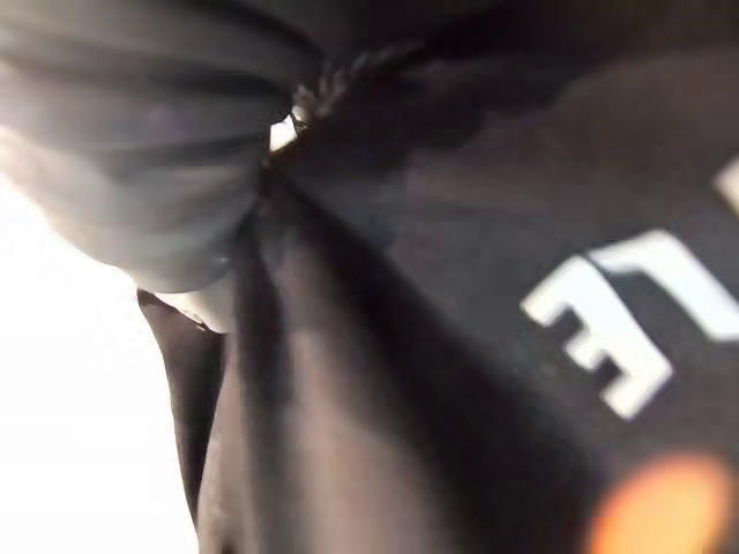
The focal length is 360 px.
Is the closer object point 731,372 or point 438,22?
point 731,372

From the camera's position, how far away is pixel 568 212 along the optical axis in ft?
0.236

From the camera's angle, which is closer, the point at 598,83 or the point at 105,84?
the point at 105,84

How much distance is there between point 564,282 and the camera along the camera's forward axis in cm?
6.9

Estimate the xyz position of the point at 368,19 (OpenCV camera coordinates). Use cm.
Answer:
(0.3, -5.0, 6.7)

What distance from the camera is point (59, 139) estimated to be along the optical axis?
5.1 cm

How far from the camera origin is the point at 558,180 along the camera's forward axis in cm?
7.4

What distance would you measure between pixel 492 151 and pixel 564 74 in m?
0.019

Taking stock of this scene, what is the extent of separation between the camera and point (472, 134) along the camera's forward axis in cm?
8.3

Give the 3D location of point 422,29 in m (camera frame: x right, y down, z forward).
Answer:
(0.015, -0.057, 0.079)

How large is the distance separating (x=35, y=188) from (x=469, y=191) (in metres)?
0.083

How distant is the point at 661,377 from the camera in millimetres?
61

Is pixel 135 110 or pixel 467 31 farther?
pixel 467 31

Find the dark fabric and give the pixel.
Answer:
(462, 347)

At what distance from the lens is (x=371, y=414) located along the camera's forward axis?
0.233 ft

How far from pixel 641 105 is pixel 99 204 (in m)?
0.101

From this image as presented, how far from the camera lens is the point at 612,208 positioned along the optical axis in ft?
0.225
